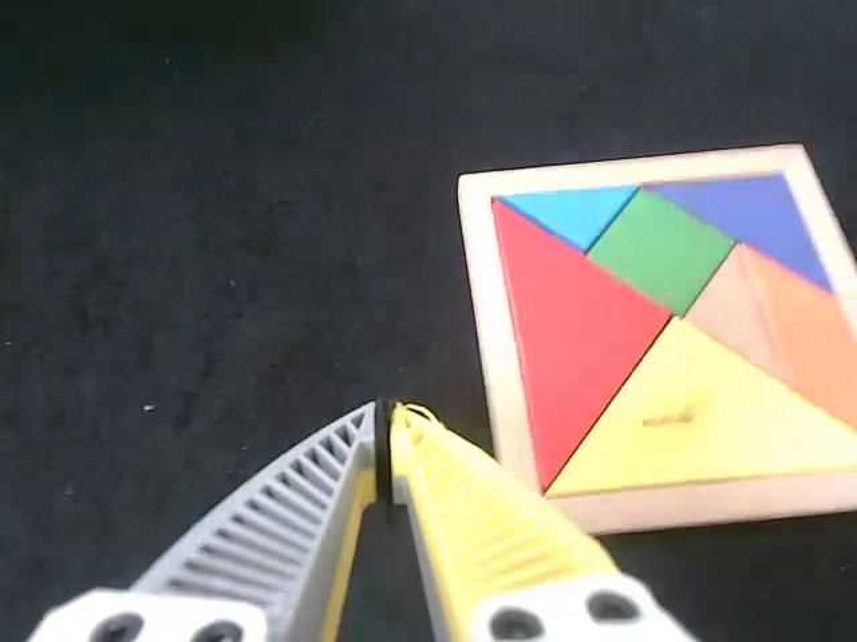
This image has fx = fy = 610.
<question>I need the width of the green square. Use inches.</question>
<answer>~1.4 inches</answer>
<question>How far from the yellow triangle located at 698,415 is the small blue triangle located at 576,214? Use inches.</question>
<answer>~2.9 inches</answer>
